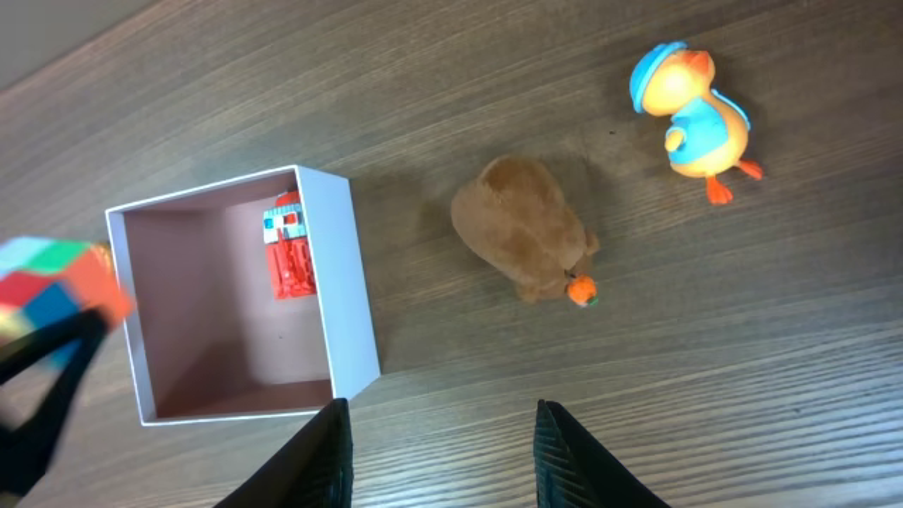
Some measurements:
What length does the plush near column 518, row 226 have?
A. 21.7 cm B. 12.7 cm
B
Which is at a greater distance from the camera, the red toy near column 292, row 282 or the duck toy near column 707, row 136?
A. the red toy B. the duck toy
A
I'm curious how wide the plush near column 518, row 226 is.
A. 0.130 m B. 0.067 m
B
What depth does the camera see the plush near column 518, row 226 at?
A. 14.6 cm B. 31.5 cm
B
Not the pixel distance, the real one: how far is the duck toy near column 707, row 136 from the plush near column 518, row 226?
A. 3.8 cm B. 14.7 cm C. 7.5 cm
B
